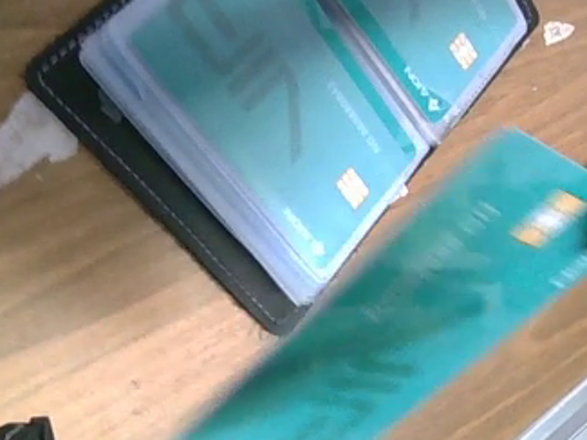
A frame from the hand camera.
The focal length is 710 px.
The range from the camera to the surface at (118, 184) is 19 cm.
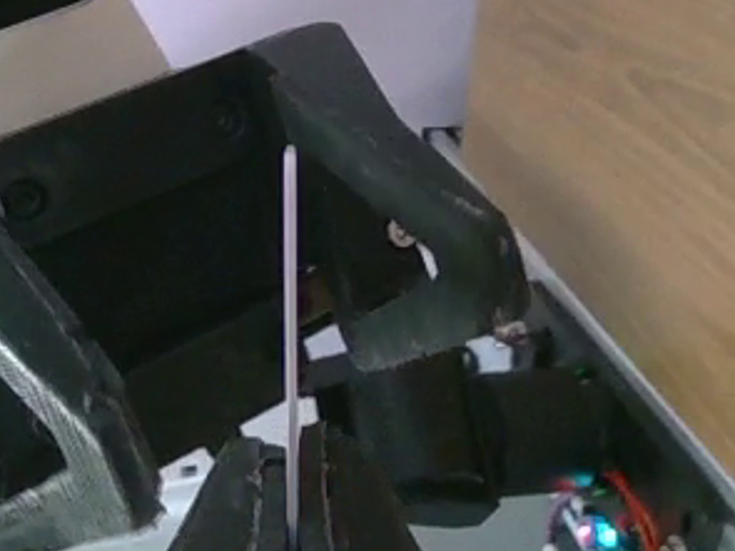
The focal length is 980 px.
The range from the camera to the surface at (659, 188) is 46 cm.
